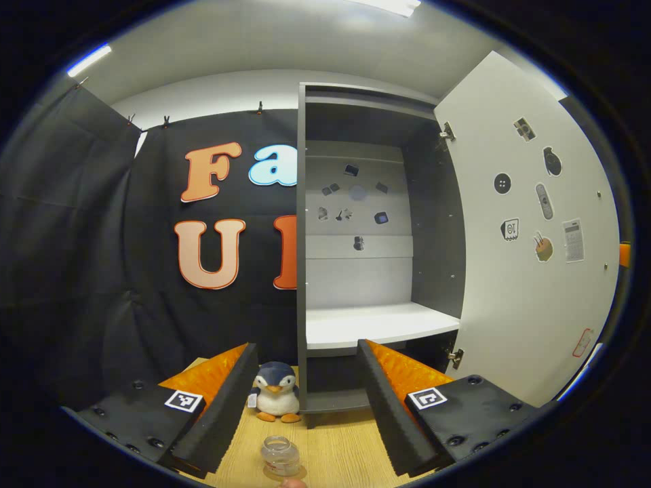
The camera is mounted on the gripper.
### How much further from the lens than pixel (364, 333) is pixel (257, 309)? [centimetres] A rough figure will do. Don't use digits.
Thirty-six centimetres.

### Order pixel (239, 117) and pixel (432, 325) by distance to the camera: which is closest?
Pixel (432, 325).

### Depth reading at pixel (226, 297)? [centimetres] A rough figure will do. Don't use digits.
Seventy-five centimetres.

